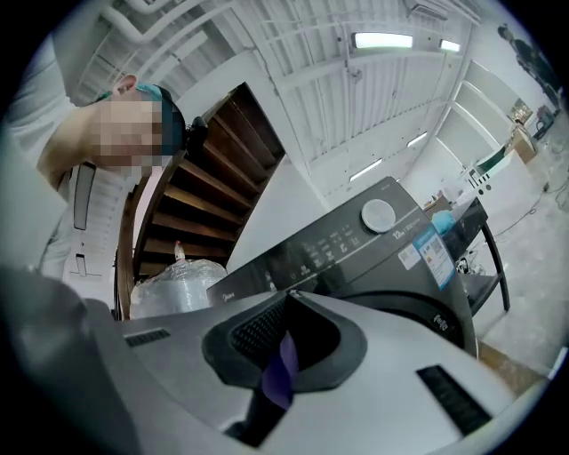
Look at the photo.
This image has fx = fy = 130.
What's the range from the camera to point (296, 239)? 0.27 m
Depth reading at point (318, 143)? 2.25 m
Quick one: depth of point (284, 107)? 1.25 m
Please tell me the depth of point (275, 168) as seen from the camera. 2.00 m
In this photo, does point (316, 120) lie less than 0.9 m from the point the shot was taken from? No
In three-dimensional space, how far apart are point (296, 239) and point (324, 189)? 3.58 m
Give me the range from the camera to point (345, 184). 3.73 m
